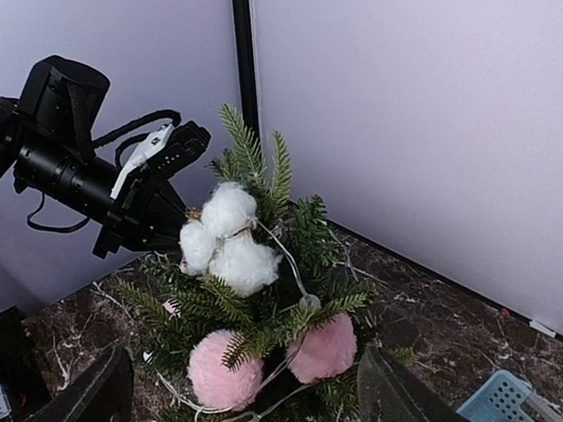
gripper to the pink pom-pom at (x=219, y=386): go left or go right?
Left.
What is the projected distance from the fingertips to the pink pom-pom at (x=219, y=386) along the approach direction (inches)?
2.8 inches.
